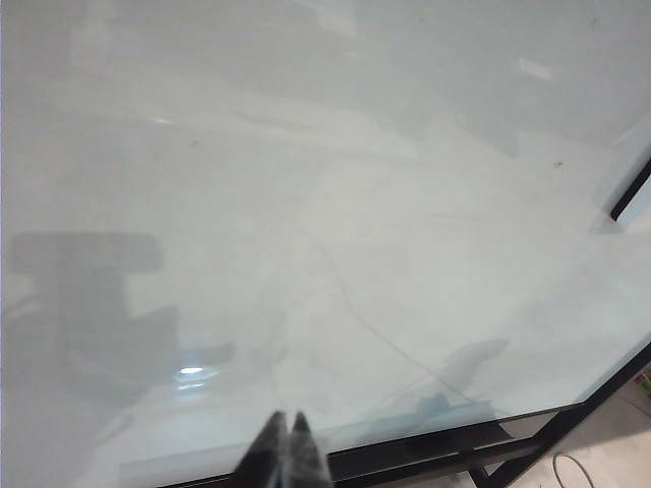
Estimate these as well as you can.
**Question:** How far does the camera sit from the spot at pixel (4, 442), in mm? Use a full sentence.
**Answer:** The distance from the camera to the spot at pixel (4, 442) is 372 millimetres.

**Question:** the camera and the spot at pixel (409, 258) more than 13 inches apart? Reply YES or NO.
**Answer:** YES

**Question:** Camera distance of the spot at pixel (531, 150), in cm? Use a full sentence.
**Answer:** Relative to the camera, the spot at pixel (531, 150) sits at a depth of 37.1 centimetres.

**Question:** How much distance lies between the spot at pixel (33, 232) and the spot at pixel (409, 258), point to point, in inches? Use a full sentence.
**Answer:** The spot at pixel (33, 232) and the spot at pixel (409, 258) are 11.0 inches apart.

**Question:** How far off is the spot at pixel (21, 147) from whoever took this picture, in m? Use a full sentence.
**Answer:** The spot at pixel (21, 147) appears at a camera distance of 0.234 metres.

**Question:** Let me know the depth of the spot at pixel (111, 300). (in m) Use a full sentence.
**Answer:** Looking through the camera, the spot at pixel (111, 300) is about 0.319 metres away.

